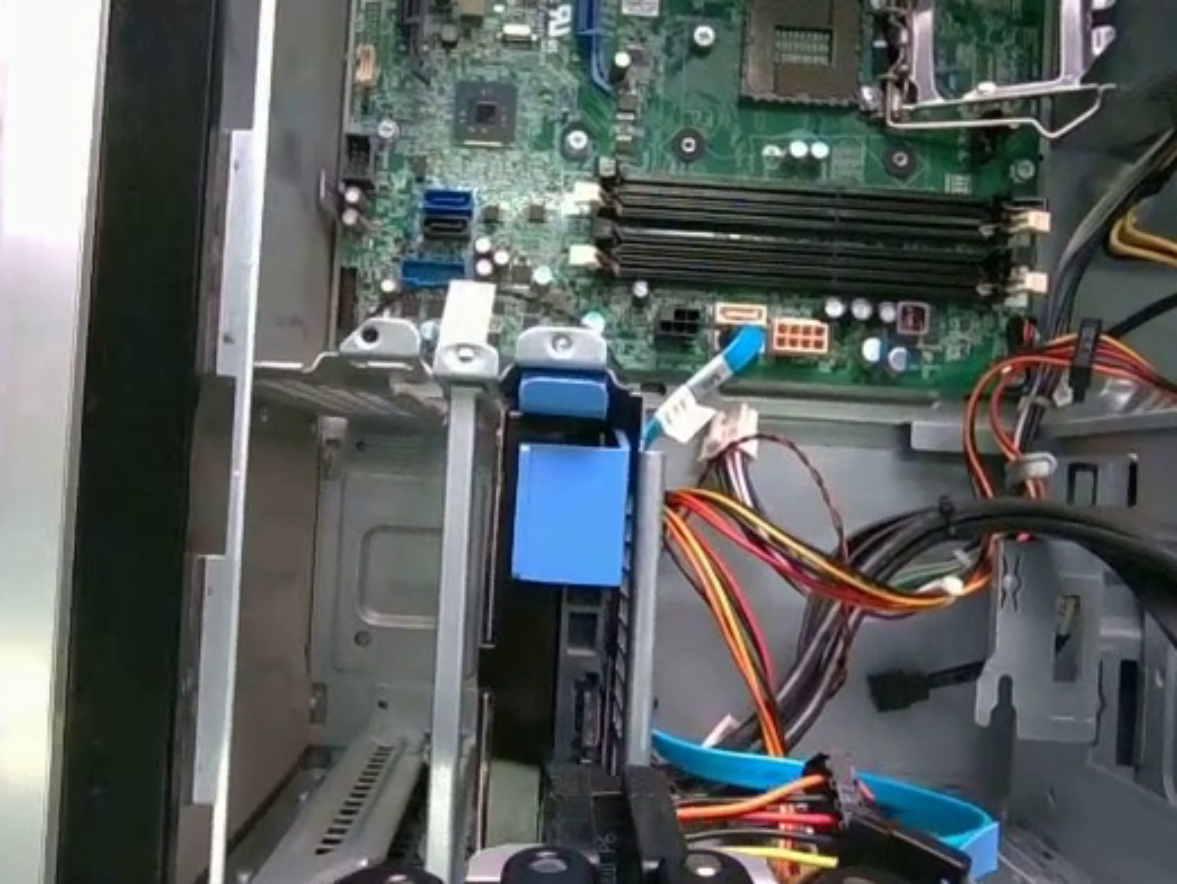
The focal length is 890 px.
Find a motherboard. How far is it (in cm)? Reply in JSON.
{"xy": [612, 118], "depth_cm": 31.2}
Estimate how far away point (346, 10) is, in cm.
30.9
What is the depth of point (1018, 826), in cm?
30.7
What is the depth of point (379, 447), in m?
0.32
